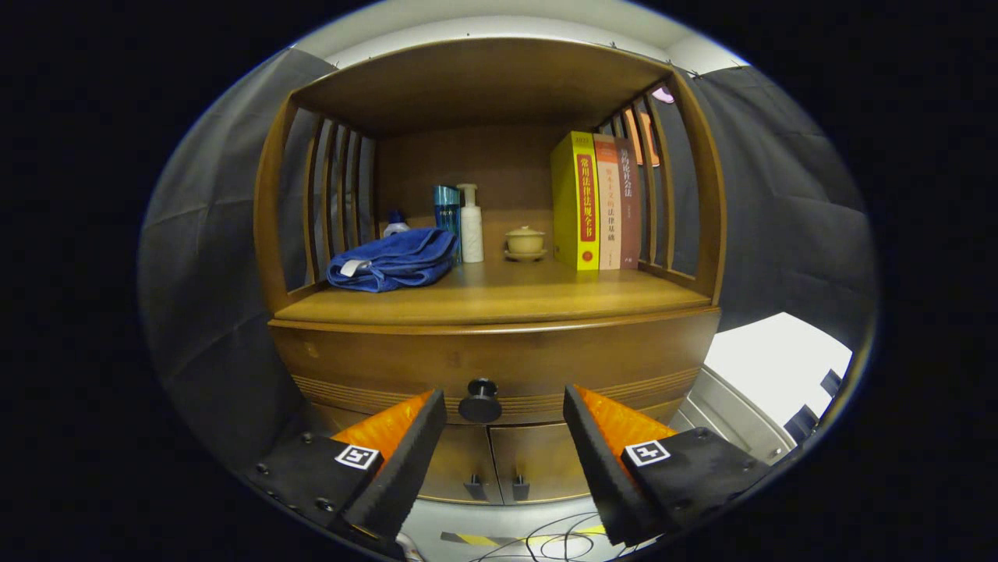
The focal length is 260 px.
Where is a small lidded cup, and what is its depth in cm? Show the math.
Pixel: (526, 240)
Edge pixels: (504, 243), (543, 243)
Apparent span = 543 − 504 = 39 px
Actual span ≈ 7.7 cm
Depth = focal length × actual span / apparent span = 260 × 7.7 / 39 = 51.3 cm
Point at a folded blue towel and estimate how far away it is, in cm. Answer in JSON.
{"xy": [393, 262], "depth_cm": 32.0}
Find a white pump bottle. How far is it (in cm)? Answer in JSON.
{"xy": [469, 222], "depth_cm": 50.0}
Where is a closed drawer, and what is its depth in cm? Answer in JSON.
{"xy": [499, 362], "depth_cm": 23.1}
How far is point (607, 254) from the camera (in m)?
0.40
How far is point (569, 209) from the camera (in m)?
0.42
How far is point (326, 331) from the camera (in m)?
0.22
